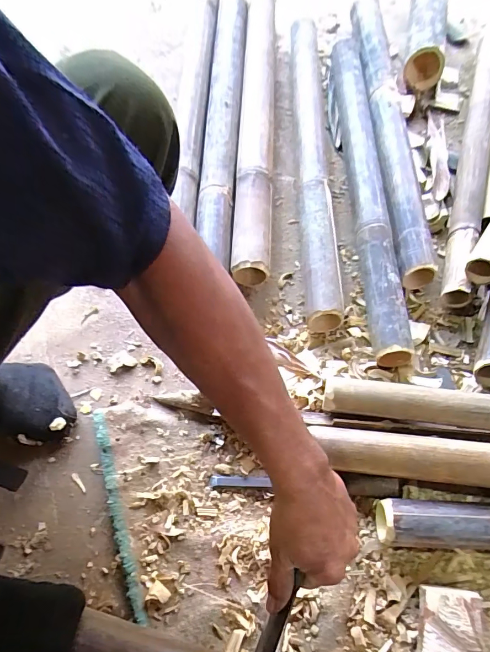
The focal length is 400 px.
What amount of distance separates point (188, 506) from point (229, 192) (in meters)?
0.476

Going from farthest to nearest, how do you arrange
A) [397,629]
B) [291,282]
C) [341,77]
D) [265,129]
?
[341,77] → [265,129] → [291,282] → [397,629]

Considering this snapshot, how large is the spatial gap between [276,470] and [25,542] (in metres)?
0.368

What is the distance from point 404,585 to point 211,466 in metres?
0.288

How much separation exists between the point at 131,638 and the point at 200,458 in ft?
0.725

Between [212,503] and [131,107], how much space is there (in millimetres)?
416

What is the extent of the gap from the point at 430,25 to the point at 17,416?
938mm

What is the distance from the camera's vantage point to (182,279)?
0.285m

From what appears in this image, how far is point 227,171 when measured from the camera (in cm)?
70.0

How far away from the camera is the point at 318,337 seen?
2.006ft

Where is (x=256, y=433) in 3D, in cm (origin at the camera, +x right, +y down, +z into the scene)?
(1.0, 9.2, 31.4)

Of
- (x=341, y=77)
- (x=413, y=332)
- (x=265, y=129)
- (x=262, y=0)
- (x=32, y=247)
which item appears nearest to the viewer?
(x=32, y=247)

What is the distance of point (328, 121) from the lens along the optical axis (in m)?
0.835

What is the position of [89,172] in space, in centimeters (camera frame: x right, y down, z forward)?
(-7.8, -7.2, 23.4)

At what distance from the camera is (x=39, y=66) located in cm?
21.7

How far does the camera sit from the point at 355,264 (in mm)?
669

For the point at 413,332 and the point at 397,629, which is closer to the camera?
the point at 397,629

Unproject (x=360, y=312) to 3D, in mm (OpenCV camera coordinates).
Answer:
(182, -10, 634)

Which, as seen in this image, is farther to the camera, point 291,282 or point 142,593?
point 291,282

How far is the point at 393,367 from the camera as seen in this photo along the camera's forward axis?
0.569 metres

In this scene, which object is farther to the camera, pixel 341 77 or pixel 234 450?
pixel 341 77

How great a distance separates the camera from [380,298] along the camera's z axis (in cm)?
57.8

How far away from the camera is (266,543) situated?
449 mm
